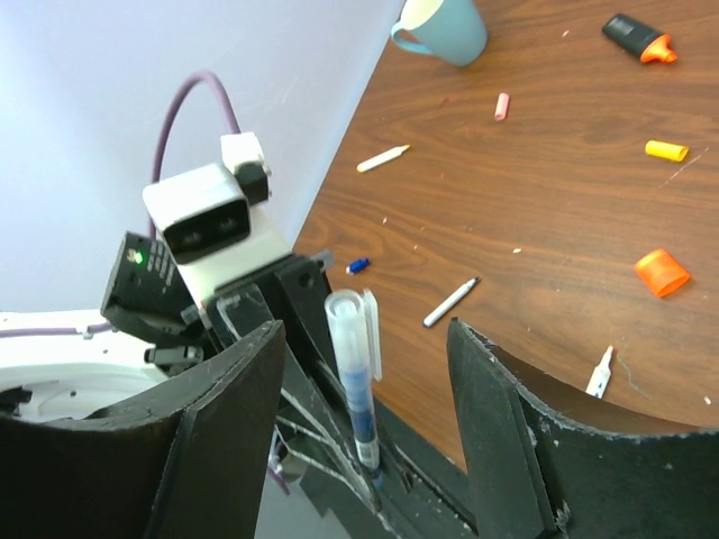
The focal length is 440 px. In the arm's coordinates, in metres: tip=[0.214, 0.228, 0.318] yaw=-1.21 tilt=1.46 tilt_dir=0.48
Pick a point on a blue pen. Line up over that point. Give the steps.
Blue pen: at (353, 319)
Spot straight below the gripper: (364, 329)
Error right in the picture ≈ 0.008 m (as if seen from straight overhead; perspective puts the point's pixel left of the landing spot)
Error up in the picture ≈ -0.003 m
Picture right, in the arm's axes = (cos(yaw), sin(yaw)) = (cos(-1.21), sin(-1.21)) = (0.353, -0.936)
Picture up, in the arm's axes = (-sin(yaw), cos(yaw)) = (0.936, 0.353)
Move = error right × picture right + error up × picture up = 0.008 × (0.353, -0.936) + (-0.003) × (0.936, 0.353) = (0.000, -0.009) m
Target = tip + move = (0.214, 0.228) + (0.000, -0.009) = (0.214, 0.219) m
Length of the move = √(0.000² + (-0.009)²) = 0.009 m
Lined up to begin with (within 0.02 m)? 0.009 < 0.02, so yes
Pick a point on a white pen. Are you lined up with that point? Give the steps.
White pen: at (463, 291)
Spot straight below the gripper: (364, 329)
Error right in the picture ≈ -0.143 m (as if seen from straight overhead; perspective puts the point's pixel right of the landing spot)
Error up in the picture ≈ 0.179 m
Picture right, in the arm's axes = (cos(yaw), sin(yaw)) = (cos(-1.21), sin(-1.21)) = (0.353, -0.936)
Picture up, in the arm's axes = (-sin(yaw), cos(yaw)) = (0.936, 0.353)
Move = error right × picture right + error up × picture up = -0.143 × (0.353, -0.936) + 0.179 × (0.936, 0.353) = (0.117, 0.197) m
Target = tip + move = (0.214, 0.228) + (0.117, 0.197) = (0.331, 0.425) m
Length of the move = √(0.117² + 0.197²) = 0.229 m
Lined up (within 0.02 m)? 0.229 ≥ 0.02, so no
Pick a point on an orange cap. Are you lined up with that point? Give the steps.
Orange cap: at (660, 272)
Spot straight below the gripper: (364, 329)
Error right in the picture ≈ 0.045 m
Error up in the picture ≈ 0.121 m
Picture right, in the arm's axes = (cos(yaw), sin(yaw)) = (cos(-1.21), sin(-1.21)) = (0.353, -0.936)
Picture up, in the arm's axes = (-sin(yaw), cos(yaw)) = (0.936, 0.353)
Move = error right × picture right + error up × picture up = 0.045 × (0.353, -0.936) + 0.121 × (0.936, 0.353) = (0.129, 0.001) m
Target = tip + move = (0.214, 0.228) + (0.129, 0.001) = (0.343, 0.229) m
Length of the move = √(0.129² + 0.001²) = 0.129 m
Lined up (within 0.02 m)? 0.129 ≥ 0.02, so no
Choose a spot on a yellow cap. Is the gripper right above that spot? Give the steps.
Yellow cap: at (665, 151)
Spot straight below the gripper: (364, 329)
Error right in the picture ≈ 0.082 m
Error up in the picture ≈ 0.229 m
Picture right, in the arm's axes = (cos(yaw), sin(yaw)) = (cos(-1.21), sin(-1.21)) = (0.353, -0.936)
Picture up, in the arm's axes = (-sin(yaw), cos(yaw)) = (0.936, 0.353)
Move = error right × picture right + error up × picture up = 0.082 × (0.353, -0.936) + 0.229 × (0.936, 0.353) = (0.243, 0.004) m
Target = tip + move = (0.214, 0.228) + (0.243, 0.004) = (0.457, 0.232) m
Length of the move = √(0.243² + 0.004²) = 0.243 m
Lined up (within 0.02 m)? 0.243 ≥ 0.02, so no
